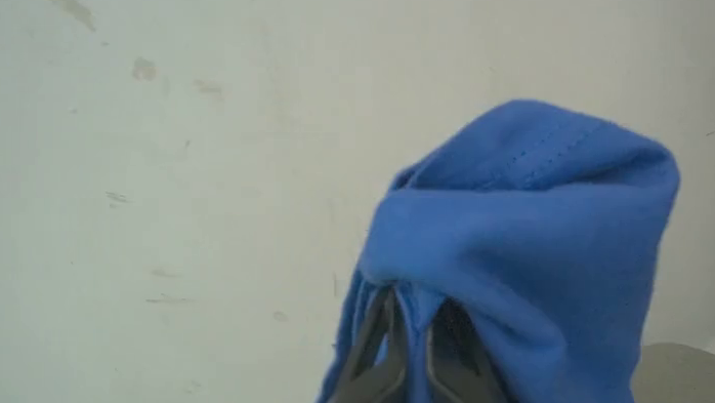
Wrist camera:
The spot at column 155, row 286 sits 17.6 in from the camera.
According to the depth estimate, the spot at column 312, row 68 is 17.8 in from the camera.
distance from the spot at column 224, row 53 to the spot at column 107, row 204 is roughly 5.8 in
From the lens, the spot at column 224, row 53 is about 16.5 in away.
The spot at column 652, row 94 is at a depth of 25.8 in.
